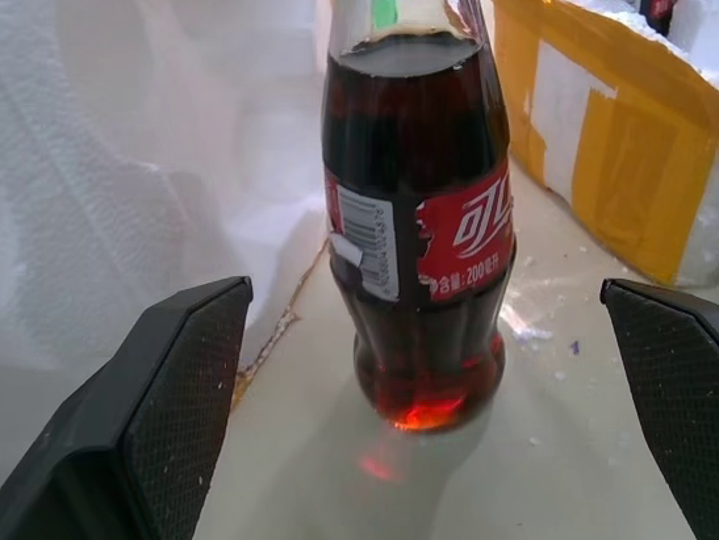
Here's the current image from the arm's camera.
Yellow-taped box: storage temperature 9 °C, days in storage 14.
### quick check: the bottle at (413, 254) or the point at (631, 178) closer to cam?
The bottle at (413, 254) is nearer.

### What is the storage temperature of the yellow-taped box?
9 °C

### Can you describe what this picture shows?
A glass cola bottle with a red label stands on a pale surface between two black gripper fingers, with a yellow-taped box behind it on the right and white material on the left.

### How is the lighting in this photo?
Bright, with a washed-out background

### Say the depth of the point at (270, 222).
Estimated at 244 millimeters.

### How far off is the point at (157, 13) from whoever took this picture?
Approximately 154 millimeters.

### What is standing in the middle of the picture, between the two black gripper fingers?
A glass bottle of dark cola

